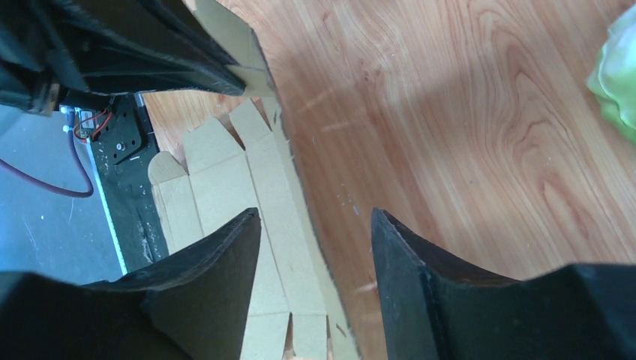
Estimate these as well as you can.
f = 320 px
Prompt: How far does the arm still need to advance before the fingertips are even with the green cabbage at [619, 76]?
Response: 0.072 m

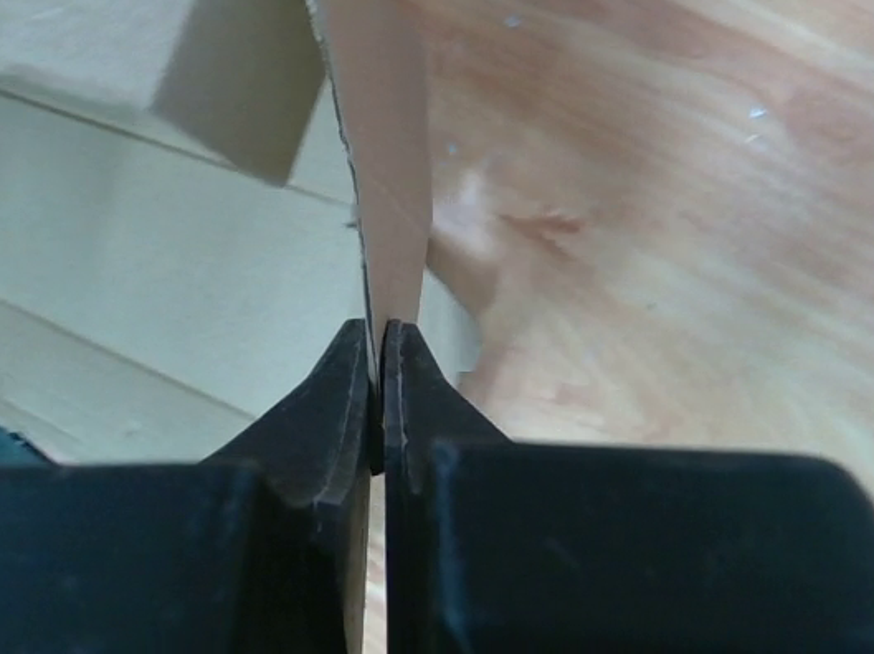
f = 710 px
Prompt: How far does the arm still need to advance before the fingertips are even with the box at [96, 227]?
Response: 0.101 m

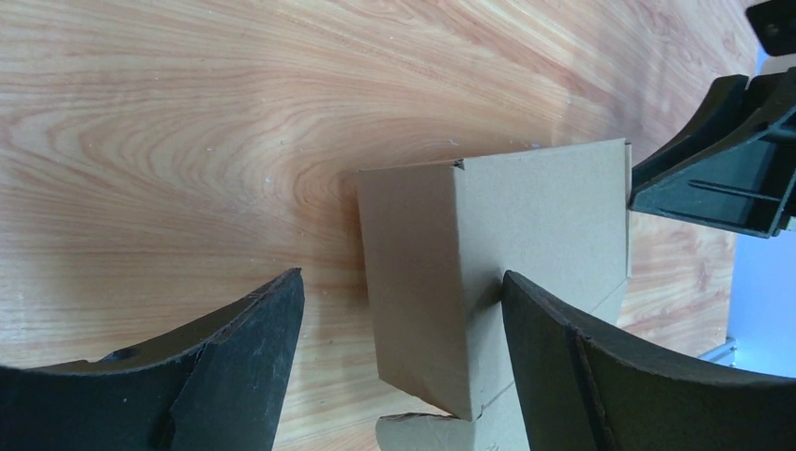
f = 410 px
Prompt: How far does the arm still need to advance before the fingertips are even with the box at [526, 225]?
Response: 0.023 m

